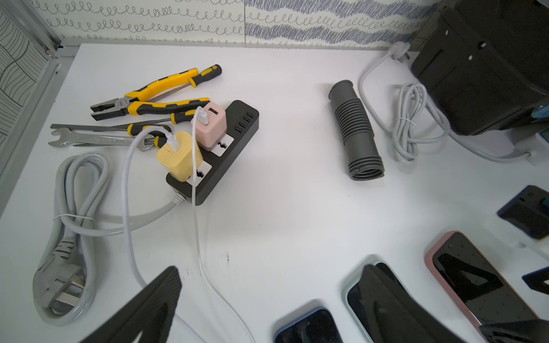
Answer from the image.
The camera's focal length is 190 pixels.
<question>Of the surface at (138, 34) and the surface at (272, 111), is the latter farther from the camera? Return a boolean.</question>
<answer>false</answer>
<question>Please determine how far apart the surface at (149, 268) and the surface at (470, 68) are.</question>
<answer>55.6 cm</answer>
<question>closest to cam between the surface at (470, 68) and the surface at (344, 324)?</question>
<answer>the surface at (344, 324)</answer>
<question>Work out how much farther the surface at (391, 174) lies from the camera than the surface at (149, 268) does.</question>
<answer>8.7 cm</answer>
